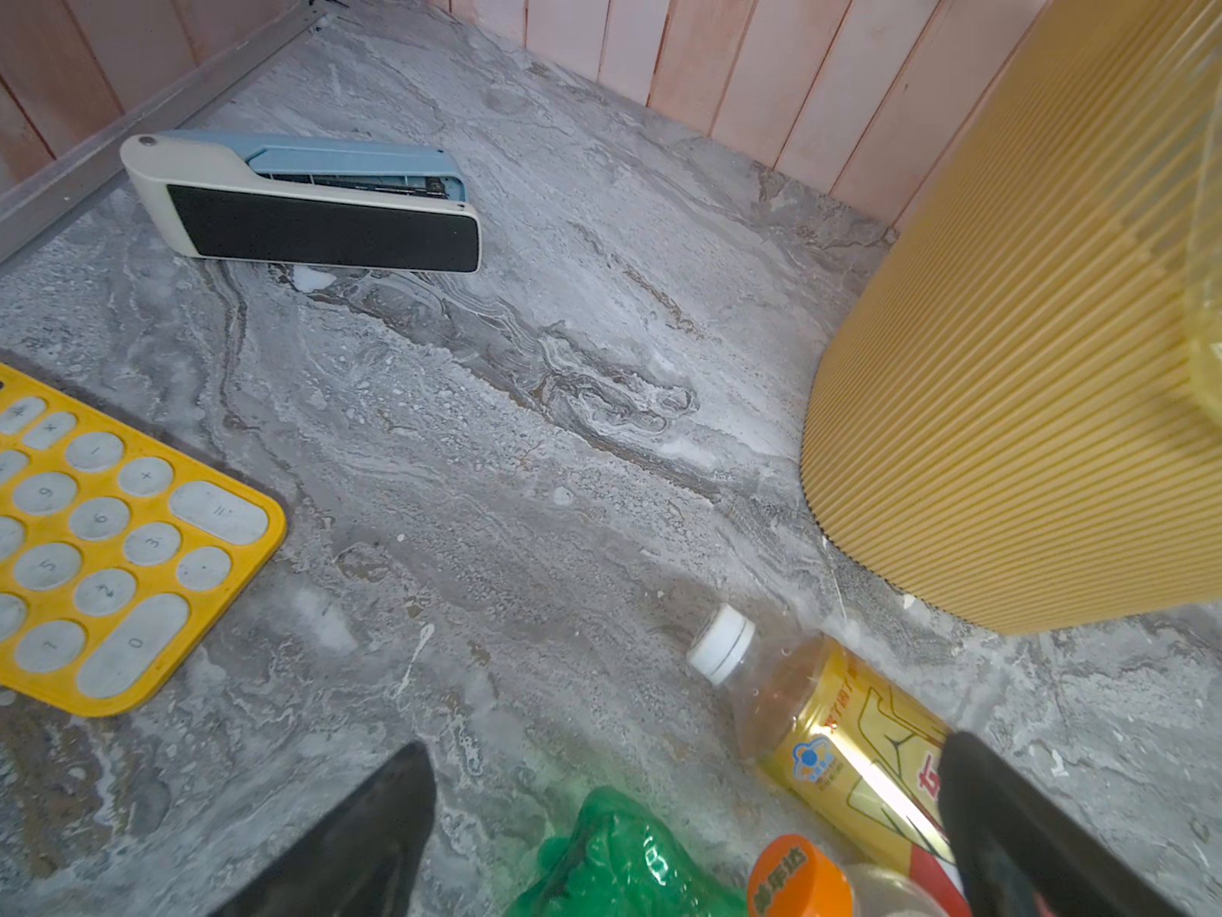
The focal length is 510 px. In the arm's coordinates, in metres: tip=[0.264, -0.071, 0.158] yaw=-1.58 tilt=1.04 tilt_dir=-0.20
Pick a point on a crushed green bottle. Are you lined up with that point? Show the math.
Crushed green bottle: at (617, 870)
Spot straight below the gripper: (570, 791)
Error right in the picture ≈ 0.011 m
Error up in the picture ≈ -0.023 m
Picture right, in the arm's axes = (cos(yaw), sin(yaw)) = (cos(-1.58), sin(-1.58)) = (-0.009, -1.000)
Picture up, in the arm's axes = (-sin(yaw), cos(yaw)) = (1.000, -0.009)
Move = error right × picture right + error up × picture up = 0.011 × (-0.009, -1.000) + (-0.023) × (1.000, -0.009) = (-0.023, -0.011) m
New position = tip + move = (0.264, -0.071) + (-0.023, -0.011) = (0.241, -0.082) m
Length of the move = √((-0.023)² + (-0.011)²) = 0.025 m
Lined up (within 0.02 m)? 0.025 ≥ 0.02, so no
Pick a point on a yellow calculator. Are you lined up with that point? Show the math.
Yellow calculator: at (117, 542)
Spot straight below the gripper: (570, 791)
Error right in the picture ≈ -0.180 m
Error up in the picture ≈ 0.076 m
Picture right, in the arm's axes = (cos(yaw), sin(yaw)) = (cos(-1.58), sin(-1.58)) = (-0.009, -1.000)
Picture up, in the arm's axes = (-sin(yaw), cos(yaw)) = (1.000, -0.009)
Move = error right × picture right + error up × picture up = -0.180 × (-0.009, -1.000) + 0.076 × (1.000, -0.009) = (0.078, 0.179) m
New position = tip + move = (0.264, -0.071) + (0.078, 0.179) = (0.342, 0.108) m
Length of the move = √(0.078² + 0.179²) = 0.195 m
Lined up (within 0.02 m)? 0.195 ≥ 0.02, so no
